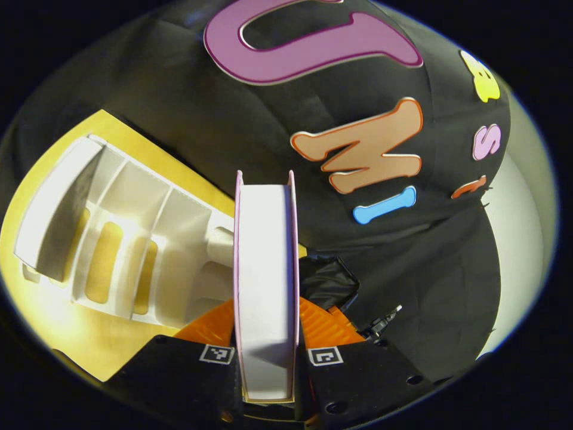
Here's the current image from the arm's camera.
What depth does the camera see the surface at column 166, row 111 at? Roughly 30.5 centimetres from the viewpoint.
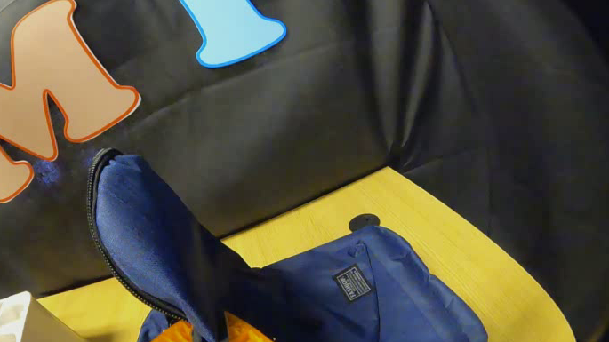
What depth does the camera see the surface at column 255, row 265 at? Roughly 47.7 centimetres from the viewpoint.
